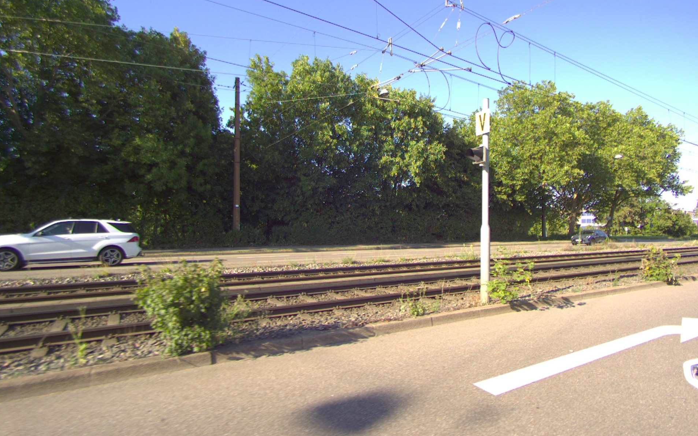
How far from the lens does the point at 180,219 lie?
81.5ft

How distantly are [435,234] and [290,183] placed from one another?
52.0 feet

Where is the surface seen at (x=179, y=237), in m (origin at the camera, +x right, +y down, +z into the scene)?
(-11.23, 1.24, 23.94)

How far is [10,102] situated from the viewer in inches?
771

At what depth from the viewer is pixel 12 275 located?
10.1 meters

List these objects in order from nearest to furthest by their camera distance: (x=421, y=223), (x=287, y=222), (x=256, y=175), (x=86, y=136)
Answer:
(x=86, y=136) → (x=256, y=175) → (x=287, y=222) → (x=421, y=223)

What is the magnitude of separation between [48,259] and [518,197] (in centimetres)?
4018

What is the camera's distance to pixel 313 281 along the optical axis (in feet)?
27.8

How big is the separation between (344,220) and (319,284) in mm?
22367

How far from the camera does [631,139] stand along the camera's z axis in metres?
44.8

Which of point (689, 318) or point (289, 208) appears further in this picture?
point (289, 208)

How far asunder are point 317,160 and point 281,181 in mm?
4208

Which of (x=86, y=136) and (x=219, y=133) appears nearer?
(x=86, y=136)

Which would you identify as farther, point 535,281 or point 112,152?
point 112,152

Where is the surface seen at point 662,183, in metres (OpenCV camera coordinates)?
(40.83, -4.31, 46.80)

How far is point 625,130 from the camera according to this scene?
46.4m

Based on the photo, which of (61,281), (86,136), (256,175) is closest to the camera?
(61,281)

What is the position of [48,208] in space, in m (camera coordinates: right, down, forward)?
(-17.10, -0.51, 20.67)

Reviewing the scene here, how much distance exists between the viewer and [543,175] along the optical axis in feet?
128

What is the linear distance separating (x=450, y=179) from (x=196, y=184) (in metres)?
22.9

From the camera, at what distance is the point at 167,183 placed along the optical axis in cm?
2104

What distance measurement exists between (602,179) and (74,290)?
50.8 meters

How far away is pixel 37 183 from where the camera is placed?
20.2m
